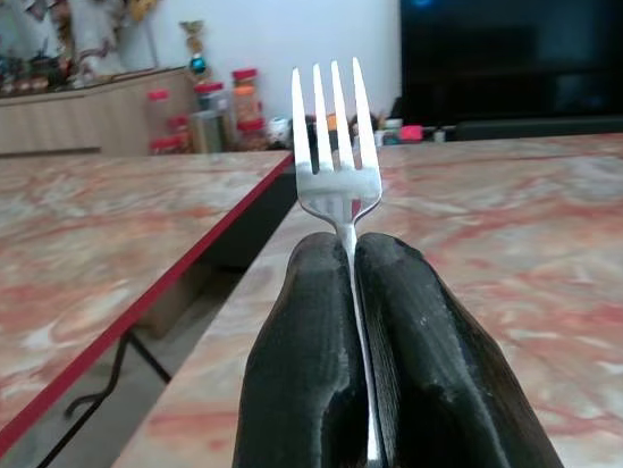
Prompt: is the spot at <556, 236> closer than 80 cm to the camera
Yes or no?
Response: Yes

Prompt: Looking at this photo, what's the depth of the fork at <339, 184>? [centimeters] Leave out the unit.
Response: 12.4

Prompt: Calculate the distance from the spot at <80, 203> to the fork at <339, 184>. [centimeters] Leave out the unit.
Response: 84.0

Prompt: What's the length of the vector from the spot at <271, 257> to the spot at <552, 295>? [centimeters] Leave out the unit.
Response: 29.3

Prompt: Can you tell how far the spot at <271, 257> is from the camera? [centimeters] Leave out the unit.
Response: 53.9

